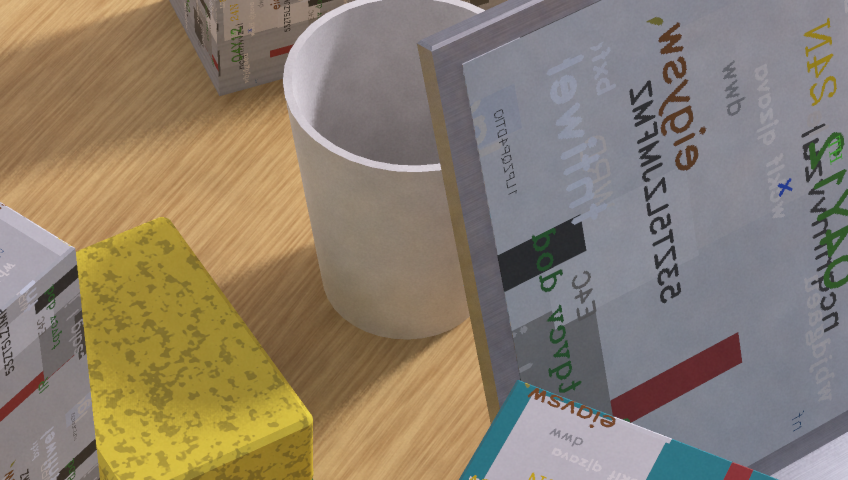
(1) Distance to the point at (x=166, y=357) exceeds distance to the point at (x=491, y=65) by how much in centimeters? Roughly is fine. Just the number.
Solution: 12
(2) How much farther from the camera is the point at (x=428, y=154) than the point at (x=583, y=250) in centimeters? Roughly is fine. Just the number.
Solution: 15
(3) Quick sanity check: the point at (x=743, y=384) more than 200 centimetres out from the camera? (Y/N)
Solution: N
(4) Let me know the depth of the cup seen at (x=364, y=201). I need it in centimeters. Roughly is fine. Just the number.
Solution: 91
